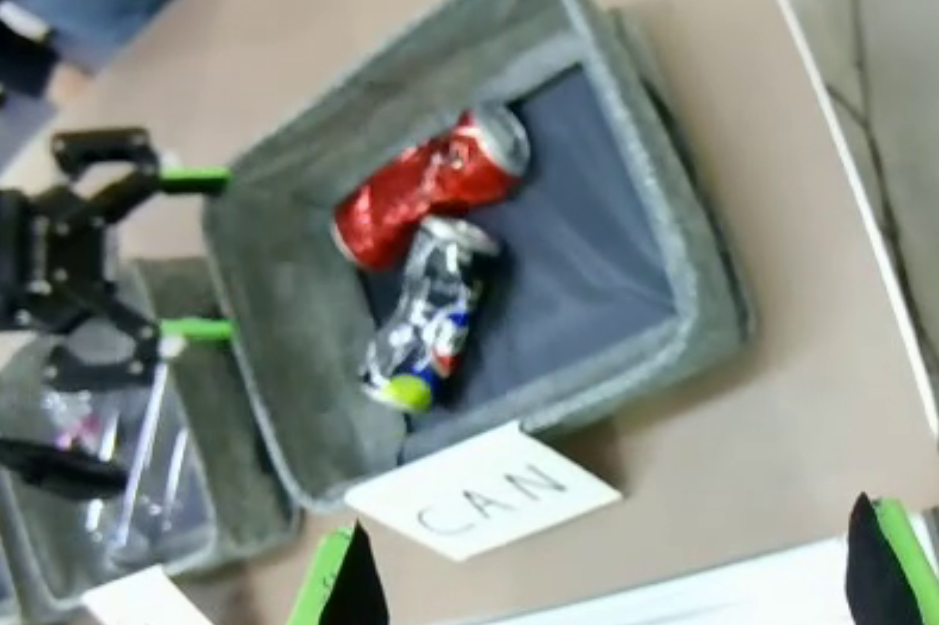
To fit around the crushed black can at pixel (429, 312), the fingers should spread 1.8 inches.
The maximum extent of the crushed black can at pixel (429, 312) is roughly 4.6 inches.
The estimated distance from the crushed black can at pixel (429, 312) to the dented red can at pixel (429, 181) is 3.1 inches.
